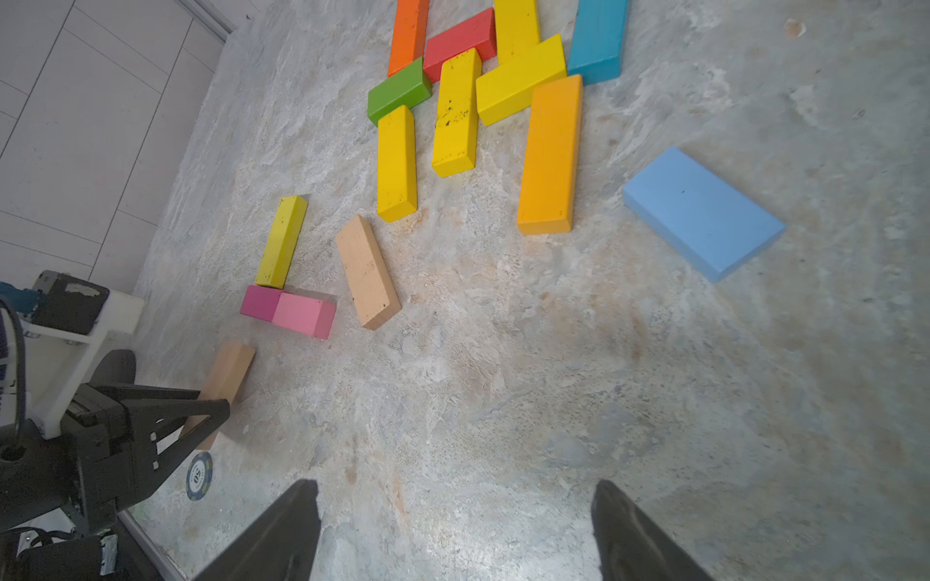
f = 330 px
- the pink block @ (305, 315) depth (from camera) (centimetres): 27.4
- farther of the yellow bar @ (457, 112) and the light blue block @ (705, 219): yellow bar
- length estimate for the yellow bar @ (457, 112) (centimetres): 9.3
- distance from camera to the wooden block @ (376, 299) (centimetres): 23.9
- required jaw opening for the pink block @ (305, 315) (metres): 0.028
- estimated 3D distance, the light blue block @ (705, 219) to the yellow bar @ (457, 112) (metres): 0.176
